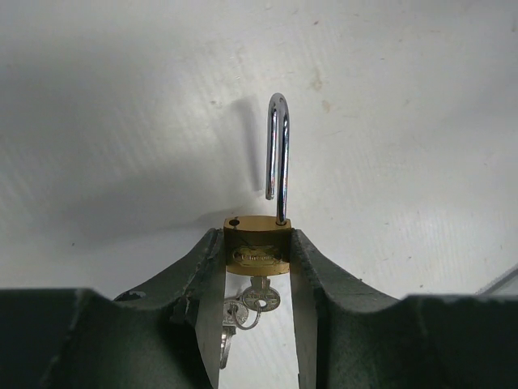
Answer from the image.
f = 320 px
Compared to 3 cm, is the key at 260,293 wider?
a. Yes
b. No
b
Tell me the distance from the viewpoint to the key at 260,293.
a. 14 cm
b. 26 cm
a
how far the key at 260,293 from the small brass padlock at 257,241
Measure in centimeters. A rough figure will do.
3 cm
